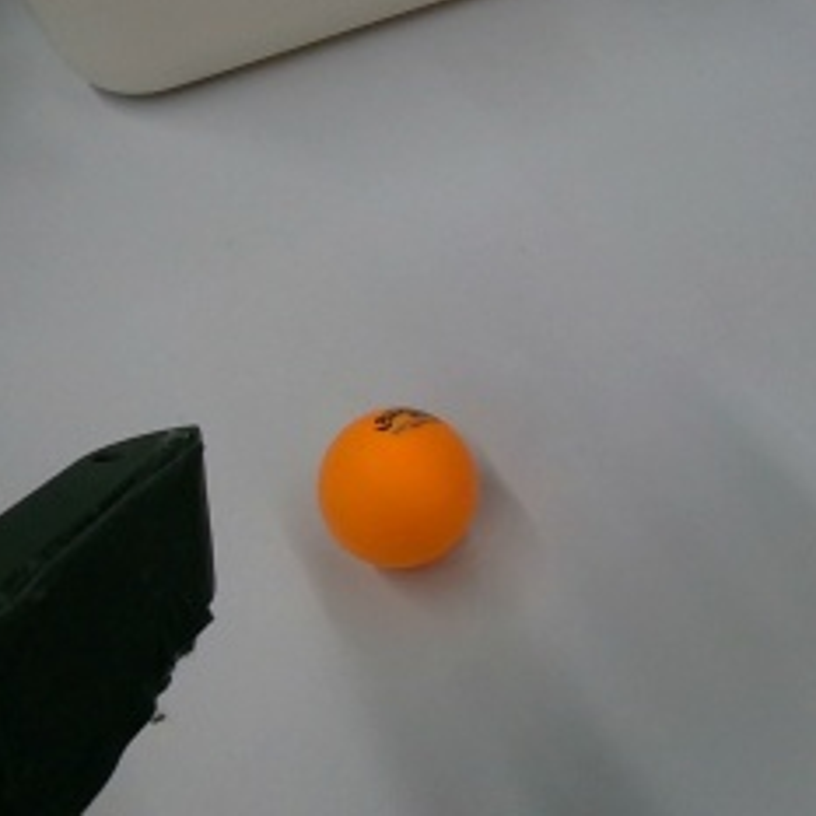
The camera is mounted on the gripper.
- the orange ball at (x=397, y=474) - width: 3.8 cm
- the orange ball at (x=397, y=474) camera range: 17.7 cm
